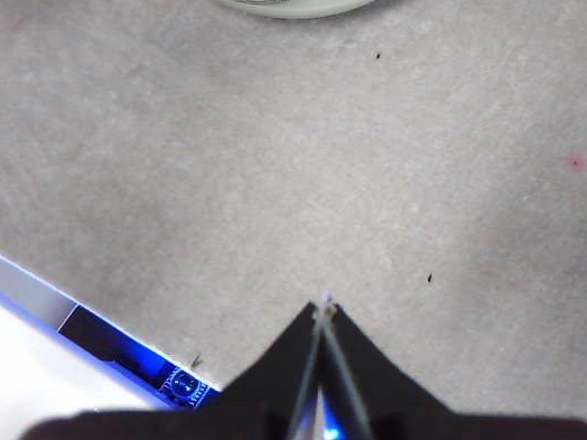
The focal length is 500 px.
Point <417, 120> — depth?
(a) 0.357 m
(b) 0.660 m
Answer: a
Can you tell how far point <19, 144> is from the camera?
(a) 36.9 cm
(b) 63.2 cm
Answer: a
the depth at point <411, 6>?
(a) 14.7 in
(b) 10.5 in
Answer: a
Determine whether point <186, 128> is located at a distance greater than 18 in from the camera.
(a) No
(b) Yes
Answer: a
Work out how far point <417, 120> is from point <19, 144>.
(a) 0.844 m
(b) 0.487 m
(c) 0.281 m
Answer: c
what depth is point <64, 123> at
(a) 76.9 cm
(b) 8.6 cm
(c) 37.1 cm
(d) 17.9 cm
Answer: c
